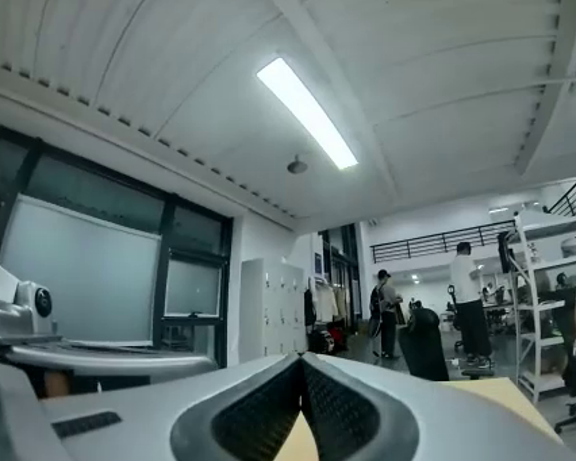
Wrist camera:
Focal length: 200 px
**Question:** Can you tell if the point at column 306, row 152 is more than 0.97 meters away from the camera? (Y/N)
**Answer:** Y.

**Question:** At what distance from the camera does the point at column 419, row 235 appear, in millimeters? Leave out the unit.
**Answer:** 4889

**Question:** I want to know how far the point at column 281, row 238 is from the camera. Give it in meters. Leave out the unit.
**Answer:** 3.416

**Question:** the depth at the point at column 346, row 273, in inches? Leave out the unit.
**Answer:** 205.6

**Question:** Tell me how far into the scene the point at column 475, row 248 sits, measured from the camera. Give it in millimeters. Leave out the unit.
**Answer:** 4059

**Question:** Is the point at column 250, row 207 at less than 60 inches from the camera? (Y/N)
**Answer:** N.

